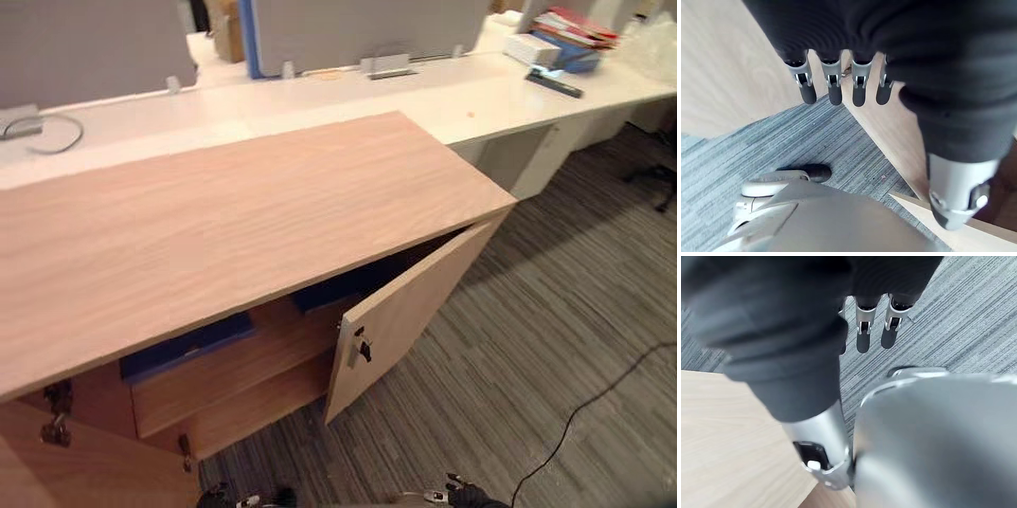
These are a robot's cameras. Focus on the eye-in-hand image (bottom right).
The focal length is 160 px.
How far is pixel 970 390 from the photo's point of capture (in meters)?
0.110

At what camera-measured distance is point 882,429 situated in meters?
0.108

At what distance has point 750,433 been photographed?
1.481ft

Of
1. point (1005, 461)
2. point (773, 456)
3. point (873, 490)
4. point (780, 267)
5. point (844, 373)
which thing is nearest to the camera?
point (780, 267)

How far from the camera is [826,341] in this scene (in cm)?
4.5

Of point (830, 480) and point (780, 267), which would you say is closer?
point (780, 267)

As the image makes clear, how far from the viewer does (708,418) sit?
389mm

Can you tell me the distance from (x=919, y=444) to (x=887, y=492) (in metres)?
0.028

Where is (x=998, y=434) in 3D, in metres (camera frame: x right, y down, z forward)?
(0.071, 0.021, 0.072)

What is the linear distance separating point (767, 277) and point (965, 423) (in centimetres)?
10.1

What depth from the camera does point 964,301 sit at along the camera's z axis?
535 millimetres

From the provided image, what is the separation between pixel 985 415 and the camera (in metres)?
0.086

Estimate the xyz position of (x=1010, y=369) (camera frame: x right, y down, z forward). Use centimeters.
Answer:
(53.8, -6.1, 50.3)

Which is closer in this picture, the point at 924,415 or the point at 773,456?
the point at 924,415

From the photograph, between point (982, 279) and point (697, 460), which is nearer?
point (697, 460)

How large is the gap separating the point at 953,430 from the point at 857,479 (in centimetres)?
5.8

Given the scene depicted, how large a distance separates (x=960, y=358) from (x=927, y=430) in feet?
1.950

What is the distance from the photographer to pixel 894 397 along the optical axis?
10.9 centimetres

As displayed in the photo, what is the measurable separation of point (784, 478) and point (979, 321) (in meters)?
0.776

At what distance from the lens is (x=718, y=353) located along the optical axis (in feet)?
2.763

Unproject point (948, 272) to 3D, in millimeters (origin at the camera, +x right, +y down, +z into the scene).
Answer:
(365, -402, 547)

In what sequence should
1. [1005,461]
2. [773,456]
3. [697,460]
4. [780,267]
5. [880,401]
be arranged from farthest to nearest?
[773,456] → [697,460] → [880,401] → [1005,461] → [780,267]

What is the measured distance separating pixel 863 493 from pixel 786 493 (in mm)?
421
